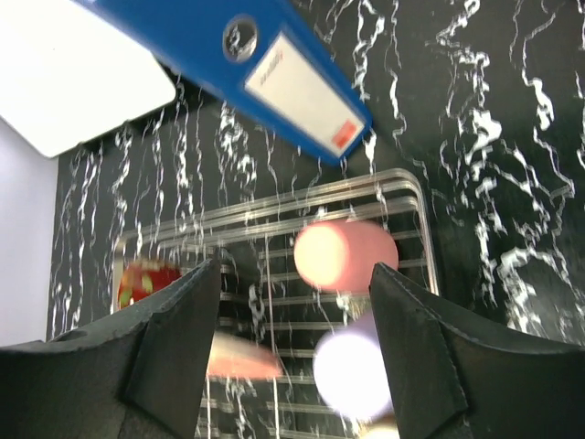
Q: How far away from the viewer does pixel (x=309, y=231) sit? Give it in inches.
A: 12.1 inches
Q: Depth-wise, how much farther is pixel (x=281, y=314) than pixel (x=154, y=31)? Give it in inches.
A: 10.0 inches
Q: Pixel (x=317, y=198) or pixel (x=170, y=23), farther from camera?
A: pixel (x=317, y=198)
